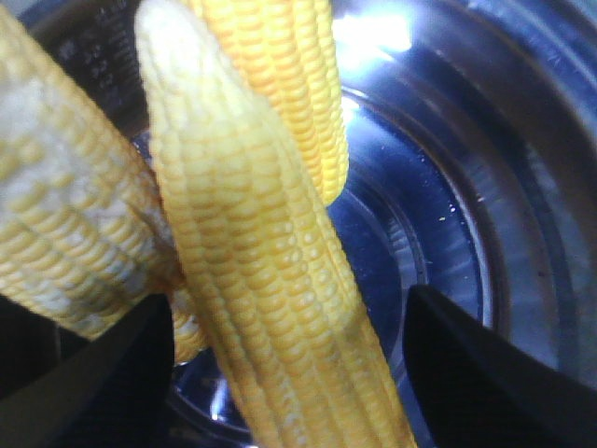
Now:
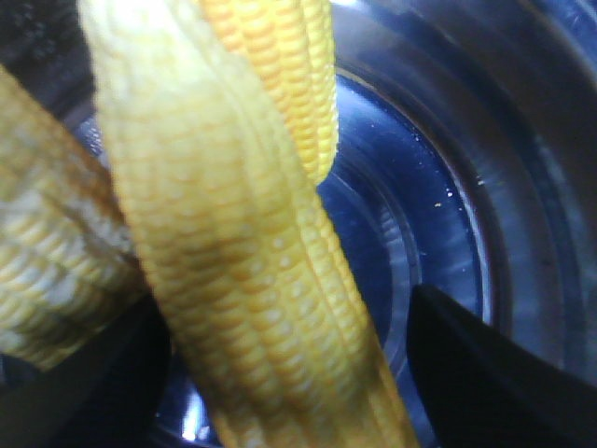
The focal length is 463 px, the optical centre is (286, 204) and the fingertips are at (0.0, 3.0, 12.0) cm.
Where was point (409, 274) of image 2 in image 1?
[417, 280]
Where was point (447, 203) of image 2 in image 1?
[450, 217]
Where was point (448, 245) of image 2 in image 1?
[451, 255]
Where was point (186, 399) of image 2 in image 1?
[214, 383]
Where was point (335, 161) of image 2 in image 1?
[348, 179]
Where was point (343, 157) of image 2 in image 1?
[357, 175]
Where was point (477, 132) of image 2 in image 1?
[473, 152]
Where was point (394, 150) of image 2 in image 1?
[402, 170]
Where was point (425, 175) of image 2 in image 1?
[431, 192]
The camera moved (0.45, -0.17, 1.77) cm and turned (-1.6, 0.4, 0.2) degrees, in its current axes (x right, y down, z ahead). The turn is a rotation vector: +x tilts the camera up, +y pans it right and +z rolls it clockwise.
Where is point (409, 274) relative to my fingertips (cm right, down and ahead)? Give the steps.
Match in image 1: (417, 280)
Lens distortion: small
Corrected for the turn = (417, 280) rotated by (1.6, -0.4, -0.2) degrees = (413, 266)
Shift in y = 266 - 274 = -8 px, too small to triangulate
Estimated depth ≈ 18.7 cm
Right of the camera = (x - centre x) * depth / focal length = (409 - 286) * 18.7 / 463 = 5.0 cm
Down from the camera = (y - centre y) * depth / focal length = (274 - 204) * 18.7 / 463 = 2.8 cm
From the fingertips = (right, down, depth) - fingertips = (5.0, 2.8, 18.7) - (0.0, 3.0, 12.0) = (5.0, -0.2, 6.7) cm
Between the fingers? no
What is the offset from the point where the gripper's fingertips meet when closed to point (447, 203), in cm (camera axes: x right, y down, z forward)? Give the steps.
Match in image 1: (450, 217)
Lens distortion: small
Corrected for the turn = (450, 217) rotated by (1.6, -0.4, -0.2) degrees = (446, 203)
Shift in x = 446 - 447 = -1 px, too small to triangulate
Estimated depth ≈ 18.7 cm
Right of the camera = (x - centre x) * depth / focal length = (447 - 286) * 18.7 / 463 = 6.5 cm
Down from the camera = (y - centre y) * depth / focal length = (203 - 204) * 18.7 / 463 = 0.0 cm
From the fingertips = (right, down, depth) - fingertips = (6.5, 0.0, 18.7) - (0.0, 3.0, 12.0) = (6.5, -3.0, 6.7) cm
Between the fingers? no
